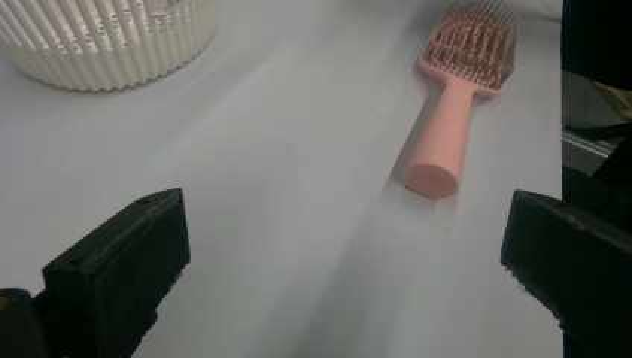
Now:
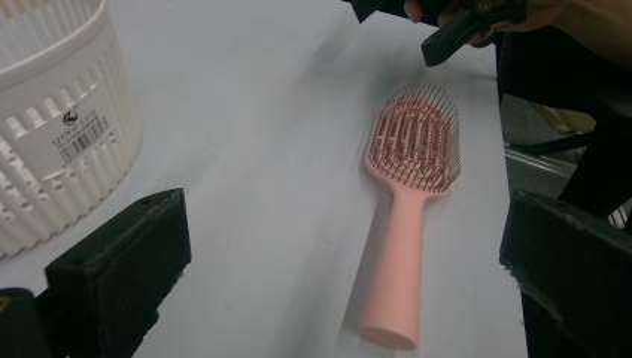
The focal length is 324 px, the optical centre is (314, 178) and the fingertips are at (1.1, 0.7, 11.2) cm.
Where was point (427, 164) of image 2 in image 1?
[480, 64]
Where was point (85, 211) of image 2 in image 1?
[164, 72]
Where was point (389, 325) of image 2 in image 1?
[434, 160]
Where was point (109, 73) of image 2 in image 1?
out of view
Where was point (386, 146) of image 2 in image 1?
[441, 50]
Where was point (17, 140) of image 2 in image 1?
out of view
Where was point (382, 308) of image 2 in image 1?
[430, 147]
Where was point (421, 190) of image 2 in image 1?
[472, 82]
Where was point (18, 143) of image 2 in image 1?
out of view
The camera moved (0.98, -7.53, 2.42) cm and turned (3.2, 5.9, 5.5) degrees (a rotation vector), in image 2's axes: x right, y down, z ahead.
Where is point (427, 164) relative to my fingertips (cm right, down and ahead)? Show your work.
In image 1: (480, 64)
Lens distortion: small
Corrected for the turn = (480, 64) rotated by (-3.2, -5.9, -5.5) degrees = (427, 76)
Disparity in y = 76 − 164 = -88 px
Pixels from centre = 76 − 178 = -102 px
Depth = (focal length × move down − pixels from centre × move ahead) / disparity = (324 × (-7.53) − (-102) × 2.42) / (-88) = (-2439.72 − (-246.84)) / (-88) = -2192.88 / (-88) = 24.9 cm
Right of the camera = (x − centre x) × depth / focal length = (427 − 314) × 24.9 / 324 = 8.7 cm
Down from the camera = (y − centre y) × depth / focal length = (164 − 178) × 24.9 / 324 = -1.1 cm
Offset = (right, down, depth) − fingertips = (8.7, -1.1, 24.9) − (1.1, 0.7, 11.2) = (7.6, -1.8, 13.7) cm
Is that point where the fingertips would close? no
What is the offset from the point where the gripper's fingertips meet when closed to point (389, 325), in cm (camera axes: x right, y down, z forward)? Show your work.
In image 1: (434, 160)
Lens distortion: small
Corrected for the turn = (434, 160) rotated by (-3.2, -5.9, -5.5) degrees = (396, 169)
Disparity in y = 169 − 325 = -156 px
Pixels from centre = 169 − 178 = -9 px
Depth = (focal length × move down − pixels from centre × move ahead) / disparity = (324 × (-7.53) − (-9) × 2.42) / (-156) = (-2439.72 − (-21.78)) / (-156) = -2417.94 / (-156) = 15.5 cm
Right of the camera = (x − centre x) × depth / focal length = (389 − 314) × 15.5 / 324 = 3.6 cm
Down from the camera = (y − centre y) × depth / focal length = (325 − 178) × 15.5 / 324 = 7.0 cm
Offset = (right, down, depth) − fingertips = (3.6, 7.0, 15.5) − (1.1, 0.7, 11.2) = (2.5, 6.3, 4.3) cm
Is that point where the fingertips would close? no
